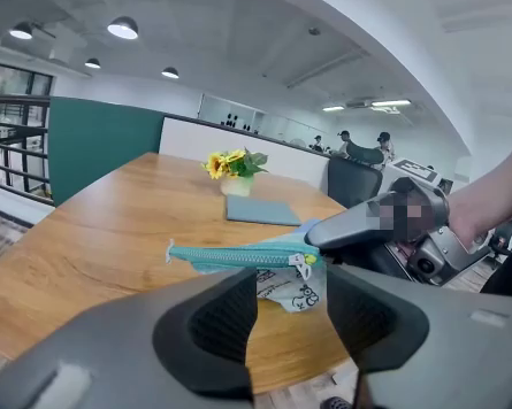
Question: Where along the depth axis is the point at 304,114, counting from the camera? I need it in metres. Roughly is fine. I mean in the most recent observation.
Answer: 4.70

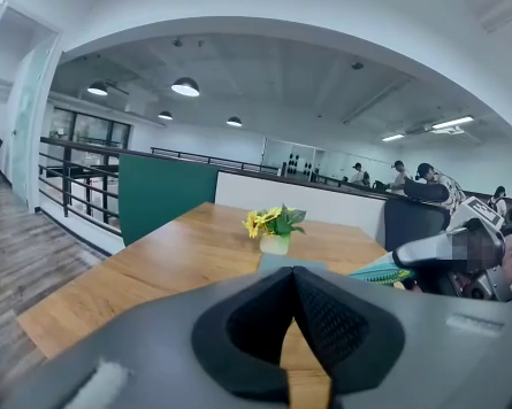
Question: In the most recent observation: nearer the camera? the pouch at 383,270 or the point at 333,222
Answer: pouch at 383,270

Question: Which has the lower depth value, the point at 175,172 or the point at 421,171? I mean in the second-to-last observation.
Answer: point at 421,171

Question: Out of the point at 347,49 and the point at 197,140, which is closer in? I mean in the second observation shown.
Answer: point at 347,49

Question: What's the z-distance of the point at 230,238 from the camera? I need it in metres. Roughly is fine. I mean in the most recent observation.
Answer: 0.69

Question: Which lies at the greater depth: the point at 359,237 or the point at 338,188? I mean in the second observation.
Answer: point at 338,188

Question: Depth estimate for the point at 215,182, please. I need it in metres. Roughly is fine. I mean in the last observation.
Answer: 1.08

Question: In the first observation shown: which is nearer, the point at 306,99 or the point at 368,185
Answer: point at 368,185

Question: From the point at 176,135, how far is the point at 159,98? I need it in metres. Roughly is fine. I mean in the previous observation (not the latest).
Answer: 5.27

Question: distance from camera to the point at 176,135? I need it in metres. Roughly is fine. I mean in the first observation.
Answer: 0.90

